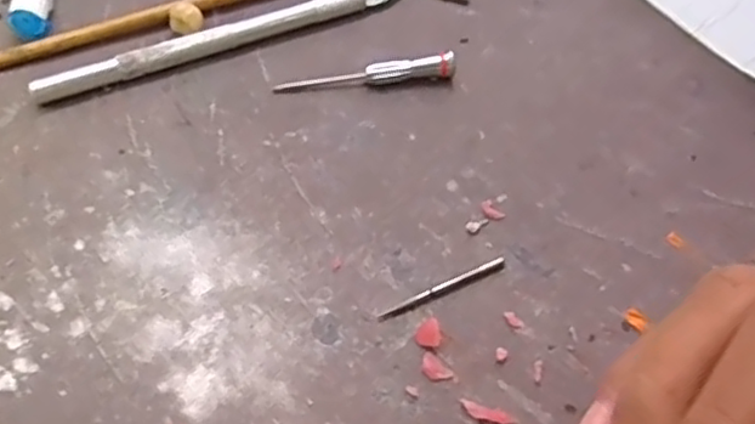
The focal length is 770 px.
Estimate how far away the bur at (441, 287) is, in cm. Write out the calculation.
Edges: (377, 319), (505, 261)
Real span across the view: about 4.0 cm
Span in the image = sqrt((505 - 377)^2 + (319 - 261)^2) = 141 px
Depth = focal length * real span / span in the image = 770 * 4.0 / 141 = 21.8 cm
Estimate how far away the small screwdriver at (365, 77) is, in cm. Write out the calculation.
Edges: (273, 91), (455, 65)
Real span across the view: about 6.1 cm
Span in the image = sqrt((455 - 273)^2 + (91 - 65)^2) = 184 px
Depth = focal length * real span / span in the image = 770 * 6.1 / 184 = 25.5 cm
